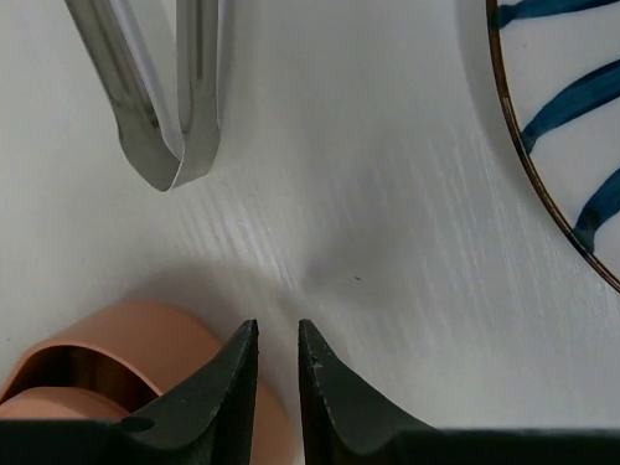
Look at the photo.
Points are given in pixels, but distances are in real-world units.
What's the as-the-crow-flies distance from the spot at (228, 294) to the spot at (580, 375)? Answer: 0.115 metres
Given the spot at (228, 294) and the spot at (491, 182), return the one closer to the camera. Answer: the spot at (491, 182)
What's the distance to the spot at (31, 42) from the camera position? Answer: 0.171 metres
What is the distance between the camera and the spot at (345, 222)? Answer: 0.153 metres
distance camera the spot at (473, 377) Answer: 0.153 metres
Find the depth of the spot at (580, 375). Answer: 0.143 metres
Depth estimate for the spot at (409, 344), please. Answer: 0.157 metres
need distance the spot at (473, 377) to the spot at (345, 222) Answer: 0.064 metres
